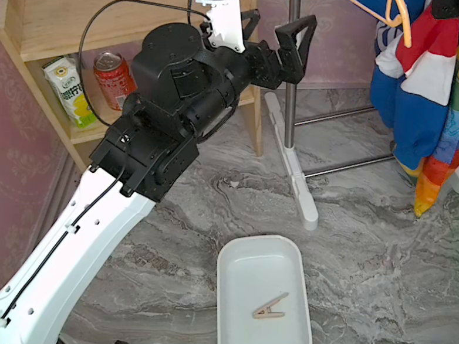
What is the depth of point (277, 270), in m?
0.89
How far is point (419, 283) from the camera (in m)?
0.88
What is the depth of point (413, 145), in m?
0.80
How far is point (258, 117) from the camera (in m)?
0.96
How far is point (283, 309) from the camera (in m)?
0.85
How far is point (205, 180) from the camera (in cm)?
103.6
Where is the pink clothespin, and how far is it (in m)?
(265, 312), 0.838 m
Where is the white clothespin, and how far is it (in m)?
(233, 307), 0.852 m
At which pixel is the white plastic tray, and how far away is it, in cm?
(264, 302), 85.2 cm
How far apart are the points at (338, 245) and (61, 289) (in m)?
0.64
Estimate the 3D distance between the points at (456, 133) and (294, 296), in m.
0.44
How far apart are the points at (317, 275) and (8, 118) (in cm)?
73.1
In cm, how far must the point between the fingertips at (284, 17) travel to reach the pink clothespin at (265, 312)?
56.7
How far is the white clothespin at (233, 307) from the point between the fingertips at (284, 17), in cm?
57.9
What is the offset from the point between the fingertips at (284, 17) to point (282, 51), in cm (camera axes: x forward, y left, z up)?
-7.8, 0.4, -5.7
